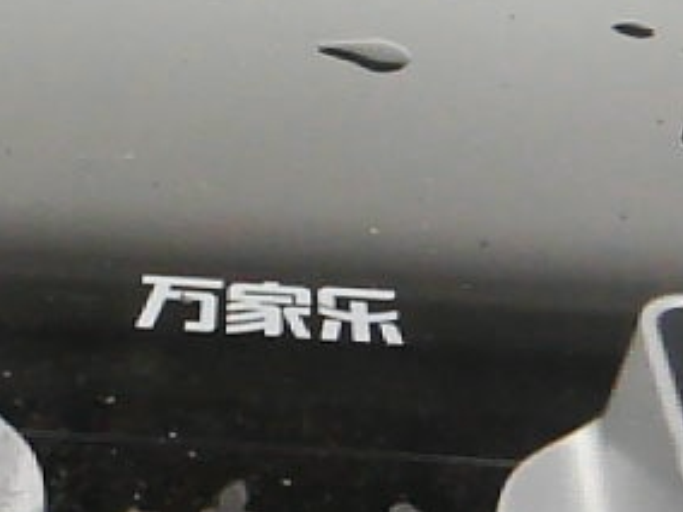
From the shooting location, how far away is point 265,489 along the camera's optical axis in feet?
0.57

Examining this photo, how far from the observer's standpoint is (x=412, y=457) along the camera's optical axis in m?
0.18

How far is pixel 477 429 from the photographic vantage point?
192 mm

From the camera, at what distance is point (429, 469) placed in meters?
0.18

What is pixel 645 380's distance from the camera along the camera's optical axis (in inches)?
5.66

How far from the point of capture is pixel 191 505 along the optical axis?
6.68 inches

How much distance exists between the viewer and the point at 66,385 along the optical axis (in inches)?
7.38

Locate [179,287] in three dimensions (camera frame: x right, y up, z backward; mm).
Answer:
(-29, -6, -213)

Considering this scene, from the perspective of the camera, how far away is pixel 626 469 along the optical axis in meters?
0.14

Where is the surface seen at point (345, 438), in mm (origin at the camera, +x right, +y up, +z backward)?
(0, -28, -185)

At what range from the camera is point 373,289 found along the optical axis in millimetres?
220

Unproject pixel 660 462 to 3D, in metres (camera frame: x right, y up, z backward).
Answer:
(0.034, -0.023, -0.135)

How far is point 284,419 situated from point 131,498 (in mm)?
30
